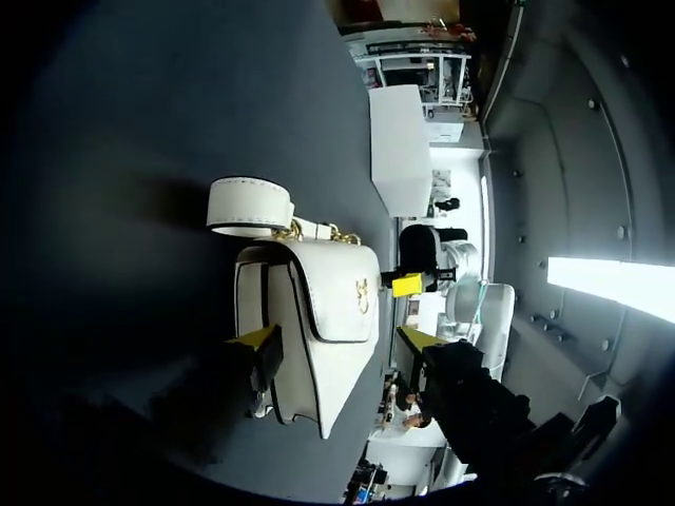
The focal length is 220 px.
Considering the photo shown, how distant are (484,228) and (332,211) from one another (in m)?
5.874

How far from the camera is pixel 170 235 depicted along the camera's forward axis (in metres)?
0.090

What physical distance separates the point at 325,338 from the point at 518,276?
5.286 meters

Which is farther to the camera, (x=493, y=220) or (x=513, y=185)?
(x=493, y=220)

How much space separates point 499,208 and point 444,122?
242.5 centimetres

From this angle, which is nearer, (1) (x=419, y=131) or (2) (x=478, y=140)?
(1) (x=419, y=131)

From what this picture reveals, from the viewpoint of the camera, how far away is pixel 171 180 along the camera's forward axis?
0.286 ft

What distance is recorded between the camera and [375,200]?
0.585 metres

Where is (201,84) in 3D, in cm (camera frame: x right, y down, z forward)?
(-8.3, -10.2, 8.9)

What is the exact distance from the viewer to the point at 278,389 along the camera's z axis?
0.120m

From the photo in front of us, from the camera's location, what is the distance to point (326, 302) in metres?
0.132

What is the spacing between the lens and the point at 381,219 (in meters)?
0.676

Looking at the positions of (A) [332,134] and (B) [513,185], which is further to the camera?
(B) [513,185]

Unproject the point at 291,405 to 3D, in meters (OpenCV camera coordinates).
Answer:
(-0.030, 0.100, 0.118)

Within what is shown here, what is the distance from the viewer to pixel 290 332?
0.117 metres

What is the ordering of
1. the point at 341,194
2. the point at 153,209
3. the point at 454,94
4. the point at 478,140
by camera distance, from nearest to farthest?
the point at 153,209 → the point at 341,194 → the point at 454,94 → the point at 478,140

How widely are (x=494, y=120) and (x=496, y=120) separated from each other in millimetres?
97

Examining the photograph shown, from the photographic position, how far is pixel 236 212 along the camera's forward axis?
3.13 inches

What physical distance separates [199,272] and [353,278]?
12.1cm

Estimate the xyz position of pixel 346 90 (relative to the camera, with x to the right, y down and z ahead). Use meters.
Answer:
(0.018, -0.311, 0.350)

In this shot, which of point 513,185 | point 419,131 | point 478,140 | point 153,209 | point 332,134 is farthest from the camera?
point 478,140

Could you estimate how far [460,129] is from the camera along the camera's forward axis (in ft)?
12.446

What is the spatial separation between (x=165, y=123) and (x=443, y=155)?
6.101 meters
